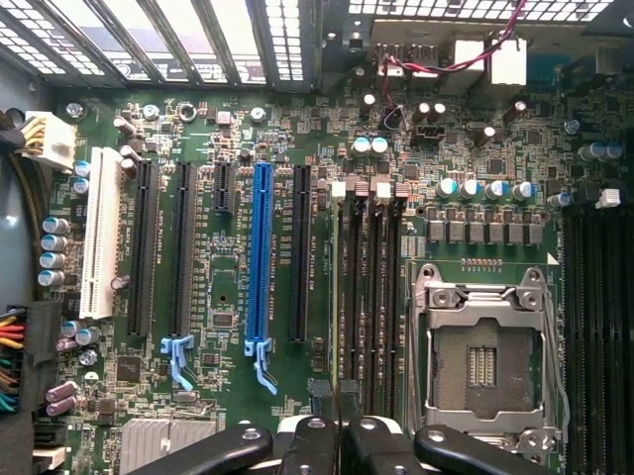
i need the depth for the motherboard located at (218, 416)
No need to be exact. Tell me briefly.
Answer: Around 8 inches.
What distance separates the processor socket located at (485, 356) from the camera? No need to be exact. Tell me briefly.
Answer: Roughly 8 inches.
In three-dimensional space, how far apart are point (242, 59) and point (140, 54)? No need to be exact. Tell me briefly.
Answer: Straight line: 2 inches.
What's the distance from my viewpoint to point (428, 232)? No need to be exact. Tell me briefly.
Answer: That's 8 inches.
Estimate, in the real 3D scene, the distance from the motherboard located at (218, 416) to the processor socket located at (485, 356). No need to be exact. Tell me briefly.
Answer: Best guess: 6 inches.
